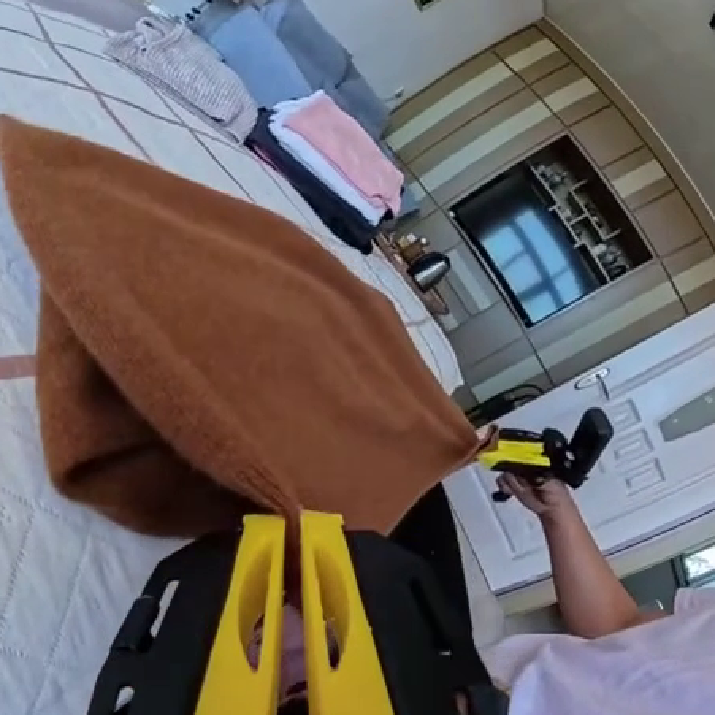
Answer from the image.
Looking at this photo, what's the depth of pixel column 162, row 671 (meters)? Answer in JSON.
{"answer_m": 0.058}

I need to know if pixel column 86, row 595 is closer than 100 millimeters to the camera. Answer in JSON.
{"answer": false}

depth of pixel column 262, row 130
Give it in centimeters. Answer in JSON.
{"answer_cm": 88.9}

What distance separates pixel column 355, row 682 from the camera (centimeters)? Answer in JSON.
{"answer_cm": 6.3}

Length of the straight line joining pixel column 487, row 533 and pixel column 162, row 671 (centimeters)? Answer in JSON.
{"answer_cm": 272.9}

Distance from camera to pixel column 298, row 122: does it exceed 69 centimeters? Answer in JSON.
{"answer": true}

